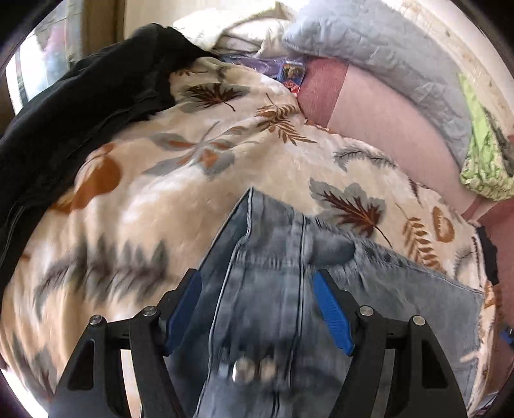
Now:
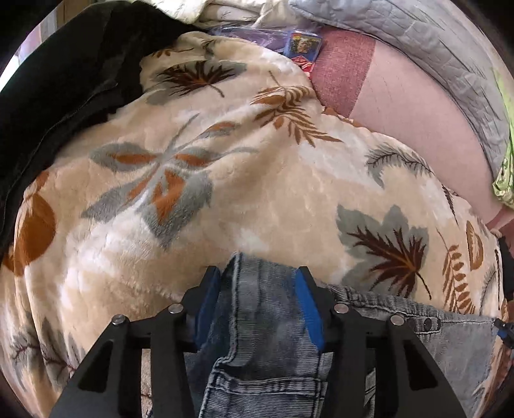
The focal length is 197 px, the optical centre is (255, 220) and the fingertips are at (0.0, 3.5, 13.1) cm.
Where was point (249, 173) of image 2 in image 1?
[254, 154]
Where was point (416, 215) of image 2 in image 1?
[374, 191]
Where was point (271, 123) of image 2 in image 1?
[267, 129]
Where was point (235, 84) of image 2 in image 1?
[242, 102]
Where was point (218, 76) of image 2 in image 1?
[230, 95]
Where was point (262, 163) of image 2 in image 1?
[262, 150]
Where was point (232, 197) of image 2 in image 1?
[245, 165]
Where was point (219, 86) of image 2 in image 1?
[231, 103]
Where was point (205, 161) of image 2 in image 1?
[227, 147]
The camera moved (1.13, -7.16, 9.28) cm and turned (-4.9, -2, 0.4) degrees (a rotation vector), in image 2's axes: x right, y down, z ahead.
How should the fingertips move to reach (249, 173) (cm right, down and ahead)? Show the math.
Same point in image 1: (254, 154)
Lens distortion: too large to triangulate
Estimated depth ≈ 15.4 cm
Right of the camera = (x - centre x) · depth / focal length = (249 - 255) · 15.4 / 197 = -0.5 cm
Down from the camera = (y - centre y) · depth / focal length = (173 - 220) · 15.4 / 197 = -3.7 cm
From the fingertips = (right, down, depth) - fingertips = (-0.5, -3.7, 15.4) - (0.0, 3.5, 13.1) = (-0.5, -7.2, 2.3) cm
Between the fingers? no
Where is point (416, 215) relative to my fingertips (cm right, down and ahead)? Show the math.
Same point in image 1: (374, 191)
Lens distortion: too large to triangulate
Estimated depth ≈ 19.5 cm
Right of the camera ≈ 21.1 cm
Down from the camera ≈ -0.6 cm
From the fingertips = (right, down, depth) - fingertips = (21.1, -0.6, 19.5) - (0.0, 3.5, 13.1) = (21.1, -4.1, 6.4) cm
Between the fingers? no
